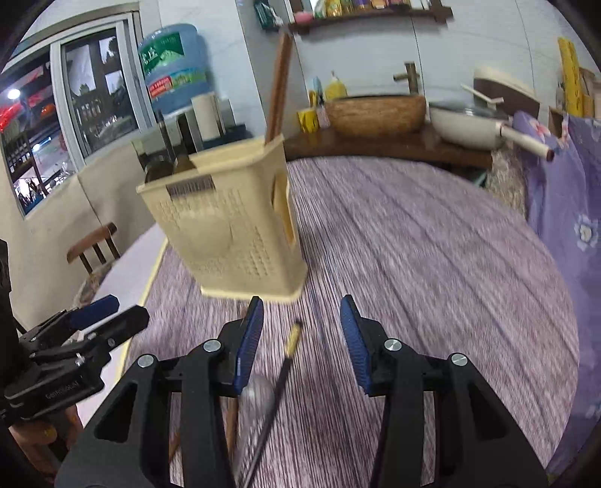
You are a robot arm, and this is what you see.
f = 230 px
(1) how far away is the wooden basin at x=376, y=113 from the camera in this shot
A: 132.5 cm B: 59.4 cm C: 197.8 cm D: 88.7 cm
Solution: B
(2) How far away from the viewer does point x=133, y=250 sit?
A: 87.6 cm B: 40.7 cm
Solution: B
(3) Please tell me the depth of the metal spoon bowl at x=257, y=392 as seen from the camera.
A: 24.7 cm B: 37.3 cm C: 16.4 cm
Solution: C
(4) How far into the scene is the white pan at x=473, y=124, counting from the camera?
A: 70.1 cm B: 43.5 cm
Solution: B
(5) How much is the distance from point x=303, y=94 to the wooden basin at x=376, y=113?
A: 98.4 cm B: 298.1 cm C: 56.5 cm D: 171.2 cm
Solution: C
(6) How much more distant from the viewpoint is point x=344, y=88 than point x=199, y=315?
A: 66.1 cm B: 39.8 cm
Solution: A
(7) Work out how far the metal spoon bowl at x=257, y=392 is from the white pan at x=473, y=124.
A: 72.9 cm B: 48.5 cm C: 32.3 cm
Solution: A
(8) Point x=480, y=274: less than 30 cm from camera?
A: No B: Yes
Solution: B
